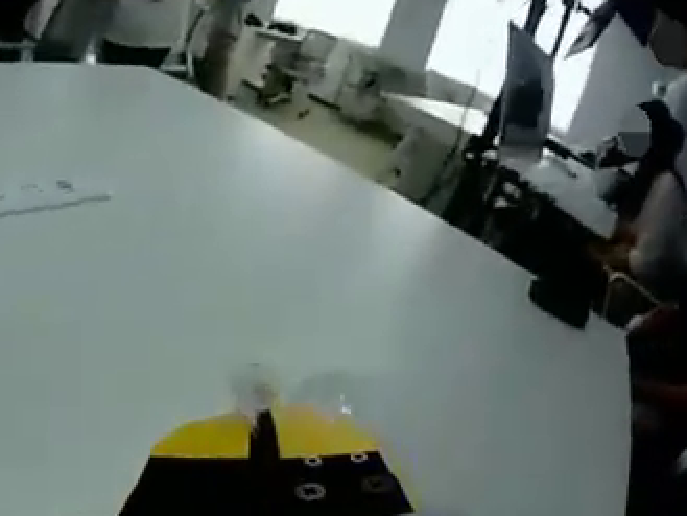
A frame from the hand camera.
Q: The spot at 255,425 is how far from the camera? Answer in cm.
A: ~9.5 cm.
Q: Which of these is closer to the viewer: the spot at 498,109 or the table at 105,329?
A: The table at 105,329.
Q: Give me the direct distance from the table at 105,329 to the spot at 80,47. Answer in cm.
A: ~188.7 cm.
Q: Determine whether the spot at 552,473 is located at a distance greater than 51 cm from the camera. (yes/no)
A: No.
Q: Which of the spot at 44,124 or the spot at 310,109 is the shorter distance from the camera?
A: The spot at 44,124.
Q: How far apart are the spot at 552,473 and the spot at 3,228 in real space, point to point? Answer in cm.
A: ~49.5 cm.
